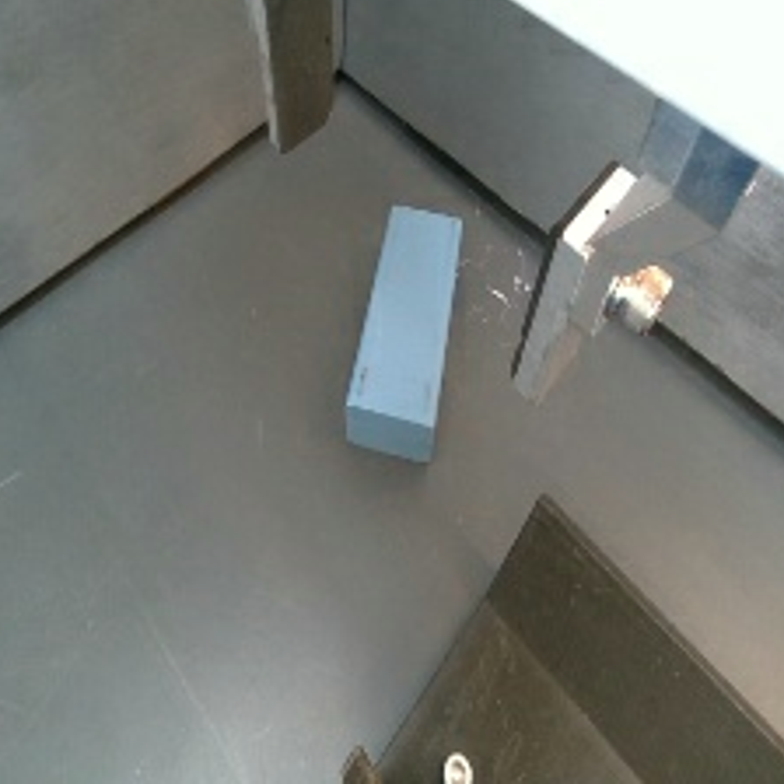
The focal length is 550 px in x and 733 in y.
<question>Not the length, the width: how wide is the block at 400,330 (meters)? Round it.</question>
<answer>Probably around 0.04 m.</answer>
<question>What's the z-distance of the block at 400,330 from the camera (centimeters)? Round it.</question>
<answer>Maybe 26 cm.</answer>
